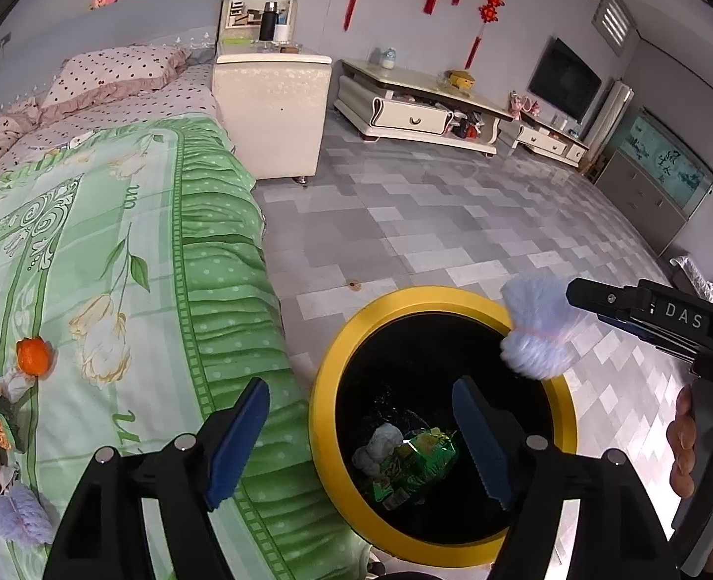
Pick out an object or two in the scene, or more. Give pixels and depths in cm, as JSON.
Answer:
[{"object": "low TV cabinet", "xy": [410, 113], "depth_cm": 174.1}, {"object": "green wrapper", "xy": [418, 462], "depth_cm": 37.2}, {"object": "bed", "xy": [114, 277], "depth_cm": 26.3}, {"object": "white tissue wad", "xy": [378, 448], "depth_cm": 35.2}, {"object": "cream nightstand", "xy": [272, 113], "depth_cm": 101.0}]

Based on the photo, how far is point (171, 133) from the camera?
0.467m

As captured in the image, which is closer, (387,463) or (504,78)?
(387,463)

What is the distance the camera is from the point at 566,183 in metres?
2.763

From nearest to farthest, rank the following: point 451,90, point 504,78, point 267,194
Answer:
point 267,194
point 451,90
point 504,78

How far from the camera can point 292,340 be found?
33.19 inches

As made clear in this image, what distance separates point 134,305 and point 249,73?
1.025 metres

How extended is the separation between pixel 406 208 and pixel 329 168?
1.524ft

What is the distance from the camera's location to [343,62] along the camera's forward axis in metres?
1.835

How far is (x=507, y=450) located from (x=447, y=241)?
1.319 metres

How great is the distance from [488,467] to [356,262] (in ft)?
3.391

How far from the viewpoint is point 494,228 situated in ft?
4.943

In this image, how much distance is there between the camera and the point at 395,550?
0.154 m

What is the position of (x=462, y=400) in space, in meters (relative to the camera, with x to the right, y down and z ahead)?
(0.040, 0.041, 0.104)

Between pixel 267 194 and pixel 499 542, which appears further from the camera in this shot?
pixel 267 194

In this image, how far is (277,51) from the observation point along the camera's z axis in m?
0.905

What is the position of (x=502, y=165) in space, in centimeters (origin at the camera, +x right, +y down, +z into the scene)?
(127.4, -110.8, 229.6)

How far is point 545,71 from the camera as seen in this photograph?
2312 millimetres
